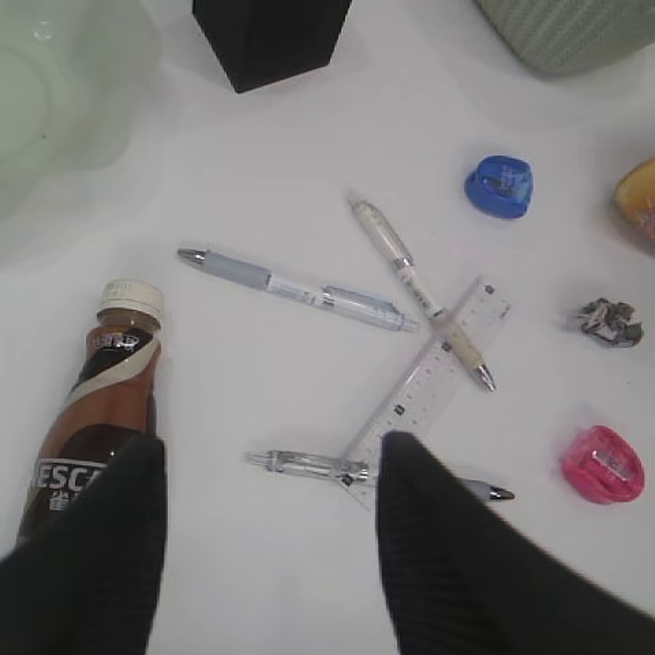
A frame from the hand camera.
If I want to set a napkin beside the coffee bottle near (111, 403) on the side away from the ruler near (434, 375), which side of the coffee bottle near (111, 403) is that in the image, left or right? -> left
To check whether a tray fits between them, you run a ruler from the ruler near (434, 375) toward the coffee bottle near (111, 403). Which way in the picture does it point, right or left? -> left
